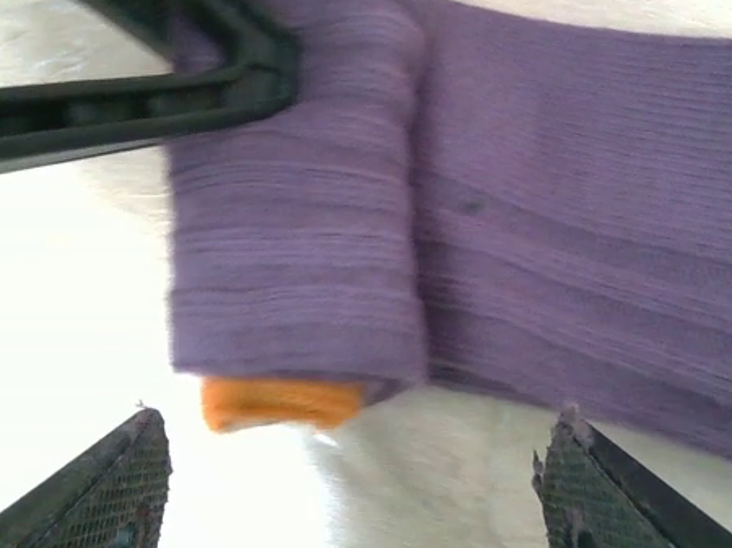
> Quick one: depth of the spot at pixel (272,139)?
11.1cm from the camera.
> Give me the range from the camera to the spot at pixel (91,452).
7.8cm, roughly.
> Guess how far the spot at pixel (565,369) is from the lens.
13.2cm from the camera.
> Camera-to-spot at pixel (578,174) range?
13.7cm, roughly.
